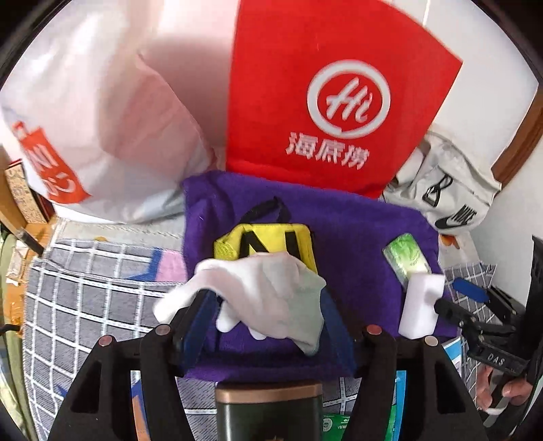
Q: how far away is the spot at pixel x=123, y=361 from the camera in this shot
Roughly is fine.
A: 57 mm
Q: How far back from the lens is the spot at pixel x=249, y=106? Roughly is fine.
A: 168 mm
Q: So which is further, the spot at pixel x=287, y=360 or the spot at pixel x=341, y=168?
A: The spot at pixel x=341, y=168
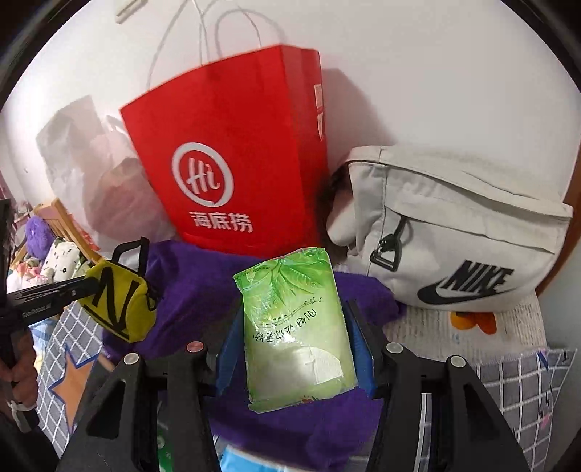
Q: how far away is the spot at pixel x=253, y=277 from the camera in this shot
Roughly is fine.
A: 111 mm
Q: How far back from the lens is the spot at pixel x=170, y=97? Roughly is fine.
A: 161 mm
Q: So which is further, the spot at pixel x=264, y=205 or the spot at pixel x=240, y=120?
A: The spot at pixel x=264, y=205
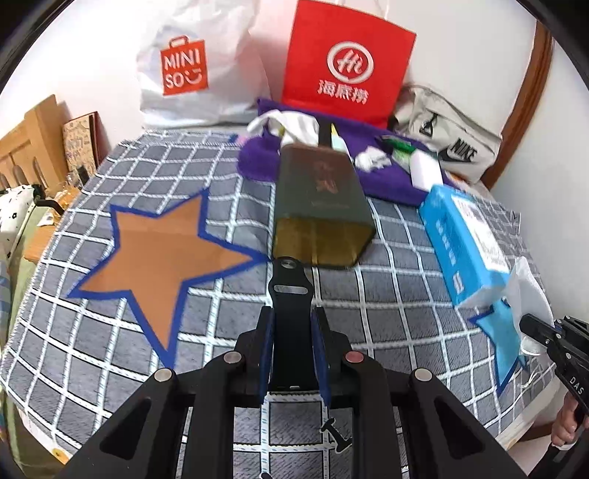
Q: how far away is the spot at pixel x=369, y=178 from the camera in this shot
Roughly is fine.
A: 269 mm
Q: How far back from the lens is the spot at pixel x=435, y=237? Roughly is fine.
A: 256 mm
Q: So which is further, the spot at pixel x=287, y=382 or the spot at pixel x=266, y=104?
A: The spot at pixel x=266, y=104
